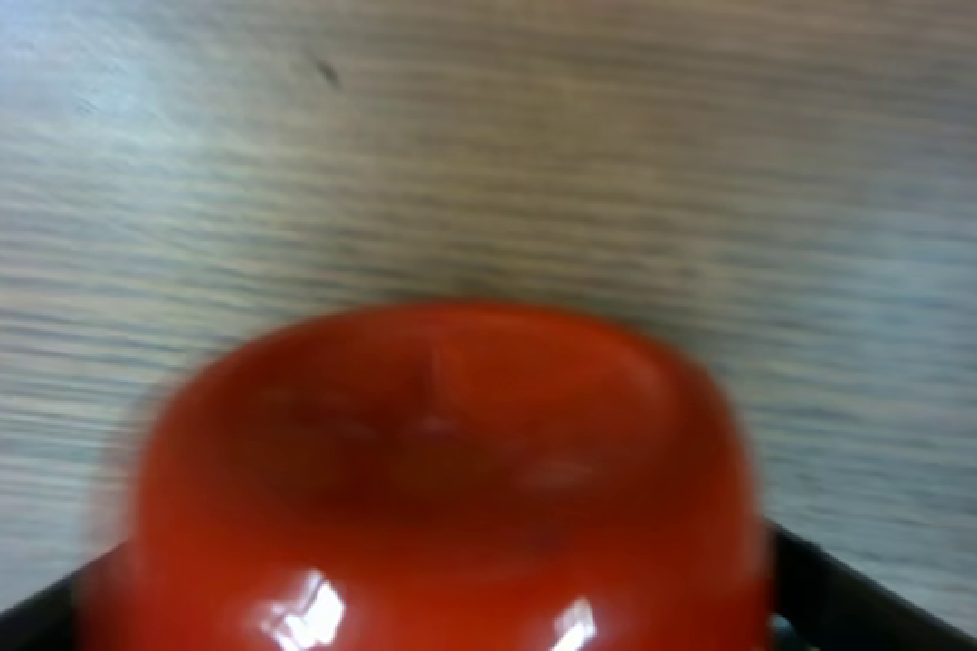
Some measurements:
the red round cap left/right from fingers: left 0.4 centimetres
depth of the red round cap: 8.0 centimetres
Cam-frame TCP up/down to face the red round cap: up
